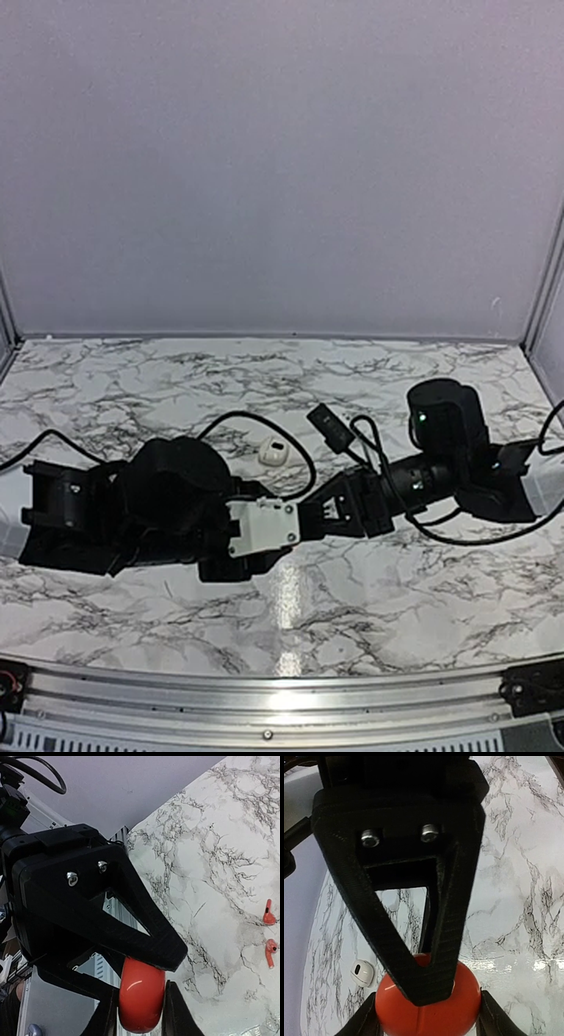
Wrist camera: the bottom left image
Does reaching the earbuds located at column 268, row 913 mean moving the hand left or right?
I'm going with right.
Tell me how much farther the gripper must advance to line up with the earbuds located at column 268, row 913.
It's 10.6 cm.
